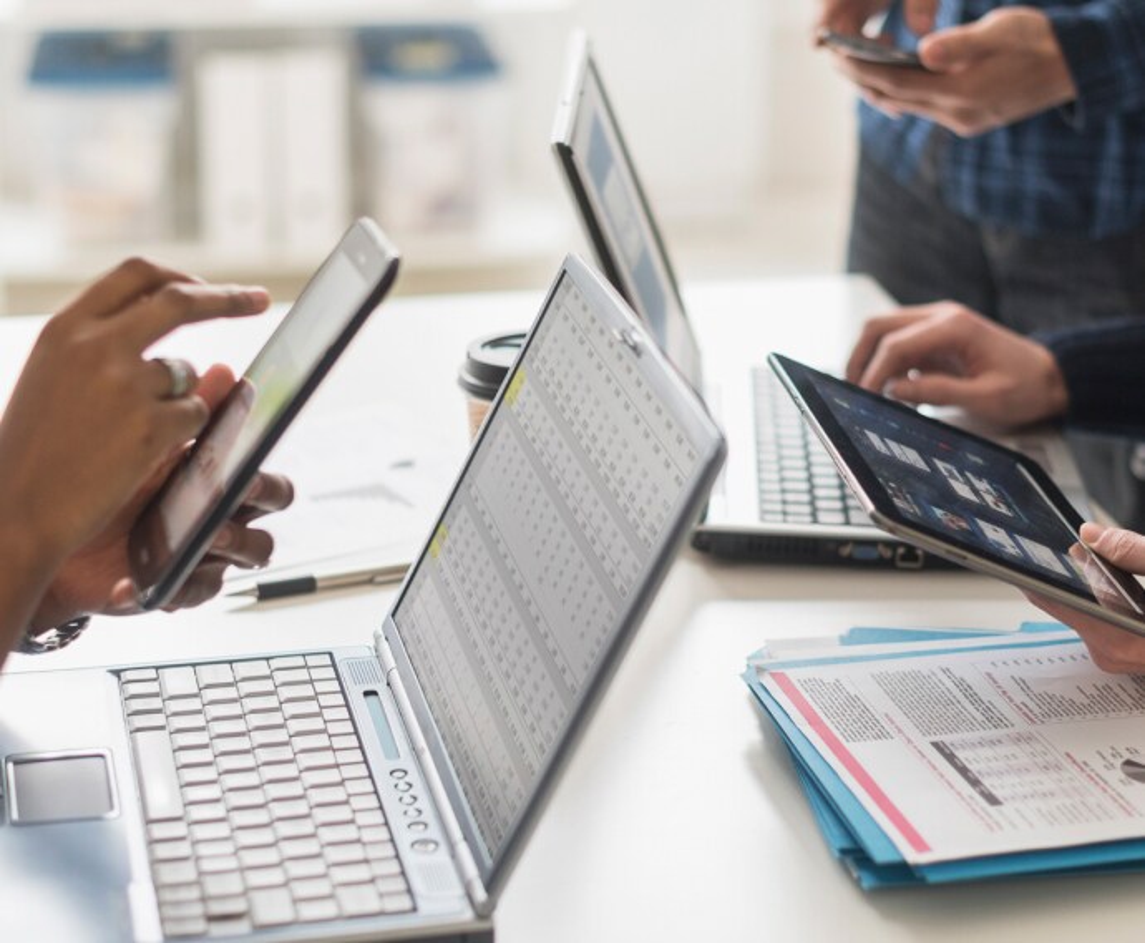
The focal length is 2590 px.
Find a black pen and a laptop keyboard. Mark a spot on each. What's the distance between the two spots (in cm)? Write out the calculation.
Black pen: at (322, 581), depth ~ 154.1 cm
Laptop keyboard: at (256, 797), depth ~ 127.9 cm
Gap in the image plane ~ 9.6 cm
Depth gap = 154.1 - 127.9 = 26.2 cm
Total distance = sqrt(gap in the image plane**2 + depth gap**2) = sqrt(9.6**2 + 26.2**2) = 27.9 cm
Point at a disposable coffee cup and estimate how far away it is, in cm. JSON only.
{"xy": [487, 372], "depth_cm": 153.1}
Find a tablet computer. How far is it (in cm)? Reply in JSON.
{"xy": [258, 412], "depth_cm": 130.6}
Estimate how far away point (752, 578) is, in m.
1.572
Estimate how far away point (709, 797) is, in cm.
134.4
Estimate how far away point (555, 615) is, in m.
1.242
